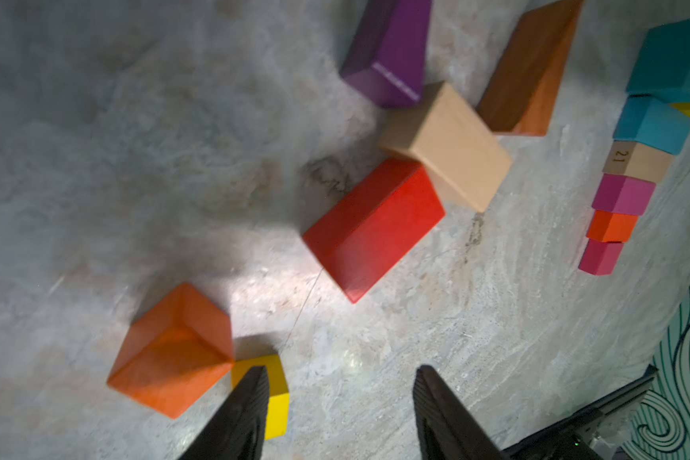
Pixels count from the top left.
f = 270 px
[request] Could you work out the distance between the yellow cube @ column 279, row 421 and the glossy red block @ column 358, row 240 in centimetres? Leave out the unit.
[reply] 9.0
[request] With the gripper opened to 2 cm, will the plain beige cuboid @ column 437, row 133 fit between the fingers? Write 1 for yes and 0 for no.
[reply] 0
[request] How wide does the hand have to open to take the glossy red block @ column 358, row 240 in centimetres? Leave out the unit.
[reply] 3.7
